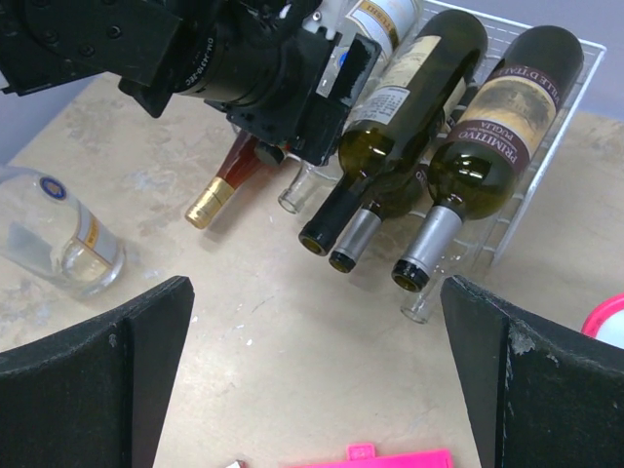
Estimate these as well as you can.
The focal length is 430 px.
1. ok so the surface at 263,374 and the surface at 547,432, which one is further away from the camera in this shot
the surface at 263,374
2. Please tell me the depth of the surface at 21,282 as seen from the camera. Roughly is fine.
54 cm
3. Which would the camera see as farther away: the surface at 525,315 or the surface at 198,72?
the surface at 198,72
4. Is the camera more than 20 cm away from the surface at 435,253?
yes
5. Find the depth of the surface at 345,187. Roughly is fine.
37 cm
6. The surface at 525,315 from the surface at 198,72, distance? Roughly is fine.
19 cm
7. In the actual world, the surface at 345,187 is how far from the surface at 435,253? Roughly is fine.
10 cm
